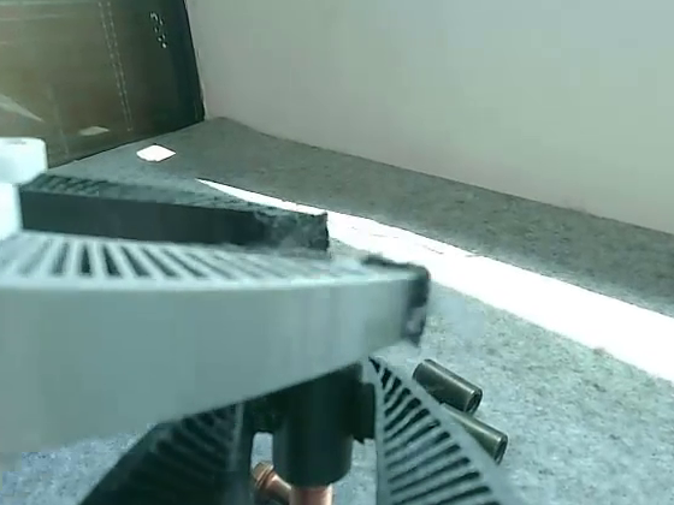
From where the picture was taken, the surface at (x=545, y=144) is about forty-seven centimetres away.
The surface at (x=234, y=147) lies at roughly sixty-seven centimetres from the camera.
Looking through the camera, the surface at (x=624, y=299) is about thirty-six centimetres away.
Of the surface at (x=502, y=279) and the surface at (x=37, y=155), the one sitting further away is the surface at (x=502, y=279).
The surface at (x=423, y=37) appears at a camera distance of fifty-one centimetres.
The 3D distance between the surface at (x=423, y=37) and the surface at (x=502, y=279) comes to twenty-six centimetres.
